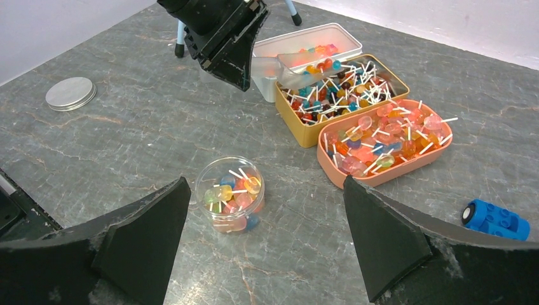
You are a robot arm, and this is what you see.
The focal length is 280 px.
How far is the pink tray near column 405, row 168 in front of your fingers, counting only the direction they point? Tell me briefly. Looks like 13.6 cm.
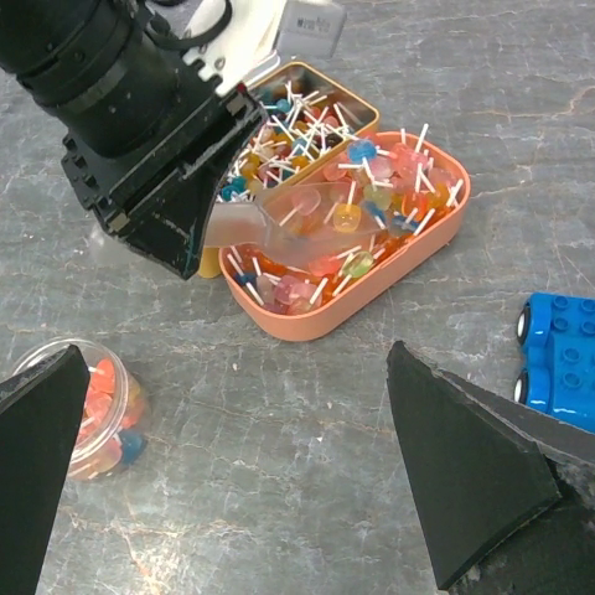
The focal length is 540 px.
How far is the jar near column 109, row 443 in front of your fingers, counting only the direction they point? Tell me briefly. Looks like 6.0 cm.
